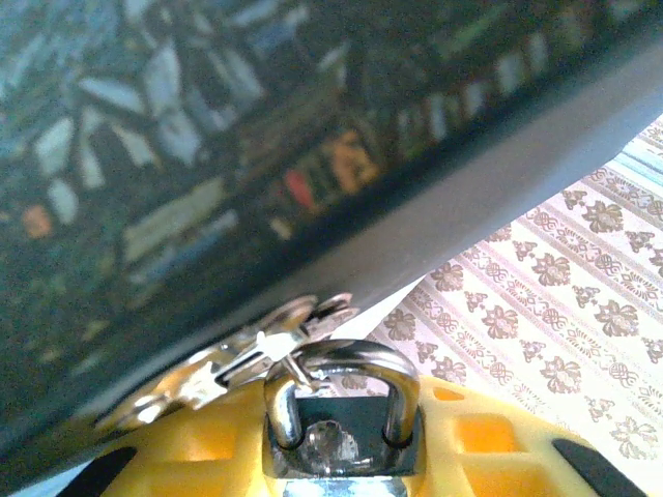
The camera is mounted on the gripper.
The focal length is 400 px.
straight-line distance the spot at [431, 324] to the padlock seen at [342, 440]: 0.778 meters.
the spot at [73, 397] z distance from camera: 0.049 meters.
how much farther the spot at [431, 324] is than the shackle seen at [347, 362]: 0.752 meters.
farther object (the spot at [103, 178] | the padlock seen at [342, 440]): The padlock seen at [342, 440].
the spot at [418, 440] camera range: 0.074 meters.
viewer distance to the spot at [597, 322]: 0.715 meters.
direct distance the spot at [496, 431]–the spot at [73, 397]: 0.066 meters.
